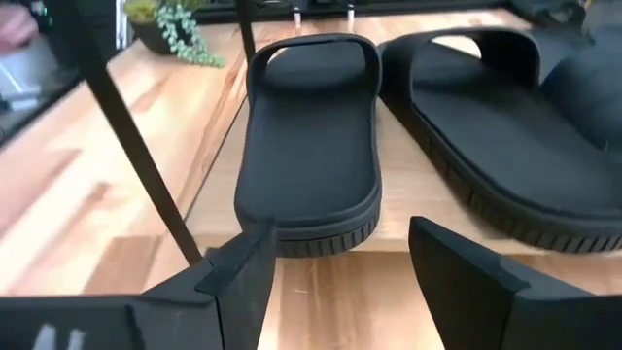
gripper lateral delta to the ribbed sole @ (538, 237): right: 0.093 m
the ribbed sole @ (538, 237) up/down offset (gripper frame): down: 0.023 m
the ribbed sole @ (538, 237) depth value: 0.146 m
